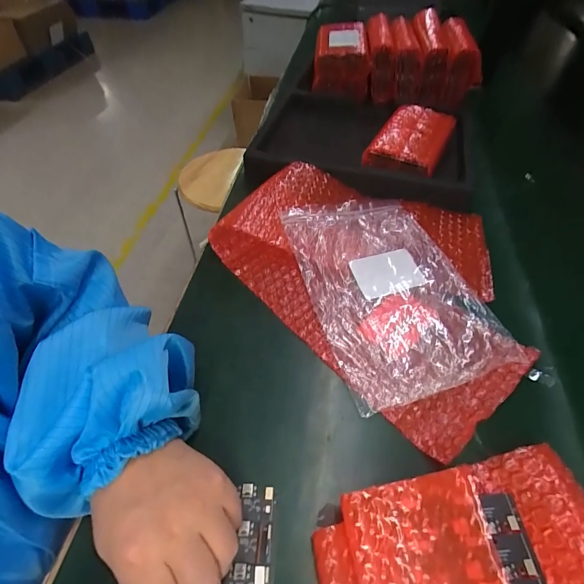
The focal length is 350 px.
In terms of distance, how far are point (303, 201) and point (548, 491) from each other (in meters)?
0.339

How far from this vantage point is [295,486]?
25.4 cm

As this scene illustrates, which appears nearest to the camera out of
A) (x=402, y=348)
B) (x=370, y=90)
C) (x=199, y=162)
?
(x=402, y=348)

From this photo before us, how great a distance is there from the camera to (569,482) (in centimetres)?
23.4

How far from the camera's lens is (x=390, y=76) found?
0.575m

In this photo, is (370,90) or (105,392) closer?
(105,392)

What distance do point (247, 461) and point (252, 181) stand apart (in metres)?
0.392

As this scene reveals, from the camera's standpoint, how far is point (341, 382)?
0.305 metres

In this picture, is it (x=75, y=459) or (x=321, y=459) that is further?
(x=321, y=459)

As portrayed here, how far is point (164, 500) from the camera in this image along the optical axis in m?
0.204

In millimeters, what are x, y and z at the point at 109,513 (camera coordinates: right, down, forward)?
(-103, 125, 200)

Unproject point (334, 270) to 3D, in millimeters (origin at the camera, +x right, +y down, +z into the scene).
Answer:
(46, -23, 375)

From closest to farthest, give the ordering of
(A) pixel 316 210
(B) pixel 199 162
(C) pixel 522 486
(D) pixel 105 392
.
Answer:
1. (D) pixel 105 392
2. (C) pixel 522 486
3. (A) pixel 316 210
4. (B) pixel 199 162

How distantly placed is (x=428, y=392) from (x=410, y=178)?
26.6 cm

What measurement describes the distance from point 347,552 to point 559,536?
0.131 metres

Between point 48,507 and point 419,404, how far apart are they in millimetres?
266

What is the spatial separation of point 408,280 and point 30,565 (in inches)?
14.31

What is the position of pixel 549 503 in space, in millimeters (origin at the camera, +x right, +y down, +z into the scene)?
(165, 135, 226)

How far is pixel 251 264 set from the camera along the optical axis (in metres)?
0.396

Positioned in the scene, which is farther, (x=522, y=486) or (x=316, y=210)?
(x=316, y=210)

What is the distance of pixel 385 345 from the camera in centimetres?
31.9

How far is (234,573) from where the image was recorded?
0.729 ft

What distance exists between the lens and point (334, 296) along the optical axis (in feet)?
1.167
